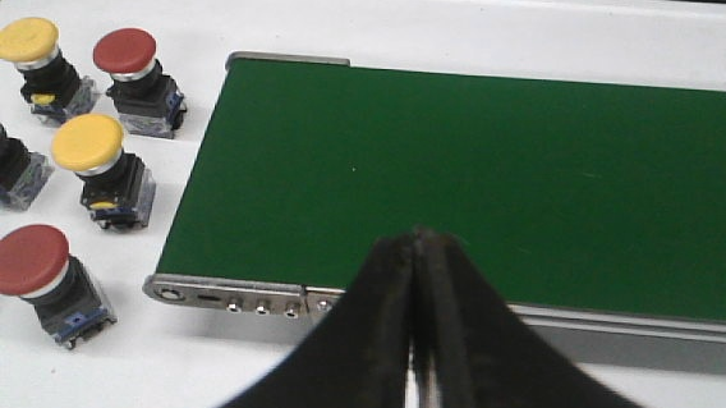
How far do I shift left or right to line up with the yellow button at pixel column 86, row 142?
17.6 cm left to line up with the yellow button at pixel column 86, row 142.
L/R offset to the red button at pixel column 35, row 250 from the tips?
18.2 cm left, more or less.
The yellow button at pixel column 86, row 142 — how far ahead of the fingertips along the approach axis?
Approx. 23.3 cm.
How far ahead of your fingertips is the red button at pixel column 35, row 250, counting only the way the gripper faces?
About 17.9 cm along the axis.
